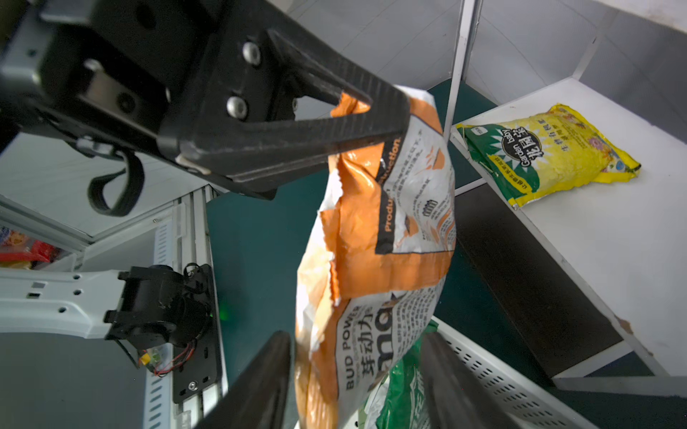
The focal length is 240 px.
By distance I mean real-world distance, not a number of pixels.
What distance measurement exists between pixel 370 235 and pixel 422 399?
0.593 ft

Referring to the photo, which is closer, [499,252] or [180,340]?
[180,340]

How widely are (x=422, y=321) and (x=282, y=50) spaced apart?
0.120 metres

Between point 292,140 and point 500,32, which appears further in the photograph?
point 500,32

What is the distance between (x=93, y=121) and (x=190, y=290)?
43.2 cm

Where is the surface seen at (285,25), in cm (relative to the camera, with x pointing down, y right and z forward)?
(-6.7, -2.5, 9.3)

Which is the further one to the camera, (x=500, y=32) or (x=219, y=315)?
(x=500, y=32)

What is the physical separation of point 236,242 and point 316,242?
484mm

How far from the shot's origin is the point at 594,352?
316mm

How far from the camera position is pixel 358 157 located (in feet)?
0.313

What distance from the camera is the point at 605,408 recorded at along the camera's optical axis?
0.953 ft

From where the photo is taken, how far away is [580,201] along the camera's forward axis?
252 millimetres

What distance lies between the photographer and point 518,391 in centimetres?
26.8

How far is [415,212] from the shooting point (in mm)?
104

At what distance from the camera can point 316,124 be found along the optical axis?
88mm

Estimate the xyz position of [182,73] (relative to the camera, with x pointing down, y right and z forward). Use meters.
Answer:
(-0.046, -0.060, 0.086)

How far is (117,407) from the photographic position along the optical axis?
1.228 feet

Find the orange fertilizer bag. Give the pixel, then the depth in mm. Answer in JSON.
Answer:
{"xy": [386, 242], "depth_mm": 90}
